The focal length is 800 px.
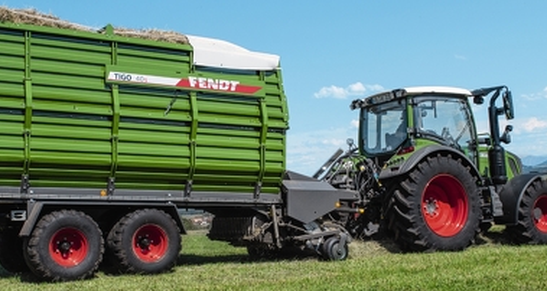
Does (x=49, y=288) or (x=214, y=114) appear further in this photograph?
(x=214, y=114)

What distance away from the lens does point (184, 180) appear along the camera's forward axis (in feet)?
34.9

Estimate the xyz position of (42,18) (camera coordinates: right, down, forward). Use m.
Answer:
(-2.88, -1.59, 9.82)

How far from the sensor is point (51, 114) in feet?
31.5

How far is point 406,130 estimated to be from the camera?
12.8 meters

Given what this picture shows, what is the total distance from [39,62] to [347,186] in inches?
214

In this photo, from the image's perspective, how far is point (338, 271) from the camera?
979cm

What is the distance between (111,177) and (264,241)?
2718mm

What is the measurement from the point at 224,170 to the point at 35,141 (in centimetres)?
266

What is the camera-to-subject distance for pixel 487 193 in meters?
13.4

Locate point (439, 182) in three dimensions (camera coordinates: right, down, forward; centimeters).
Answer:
(263, 58, 1271)

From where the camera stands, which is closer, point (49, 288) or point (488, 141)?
point (49, 288)

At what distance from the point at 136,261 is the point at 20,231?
1476 mm

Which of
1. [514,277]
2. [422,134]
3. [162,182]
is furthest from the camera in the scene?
[422,134]

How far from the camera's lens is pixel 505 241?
13.8 m

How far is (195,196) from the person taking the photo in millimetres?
10777

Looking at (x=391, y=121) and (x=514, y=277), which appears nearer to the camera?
(x=514, y=277)

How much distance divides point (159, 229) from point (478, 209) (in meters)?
5.29

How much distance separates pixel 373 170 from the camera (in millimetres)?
12705

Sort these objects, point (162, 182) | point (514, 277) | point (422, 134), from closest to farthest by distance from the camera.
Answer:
point (514, 277) < point (162, 182) < point (422, 134)

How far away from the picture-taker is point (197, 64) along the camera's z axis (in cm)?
1073

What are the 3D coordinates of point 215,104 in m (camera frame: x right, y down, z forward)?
(-0.79, -0.56, 10.84)

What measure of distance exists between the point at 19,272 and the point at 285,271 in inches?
145
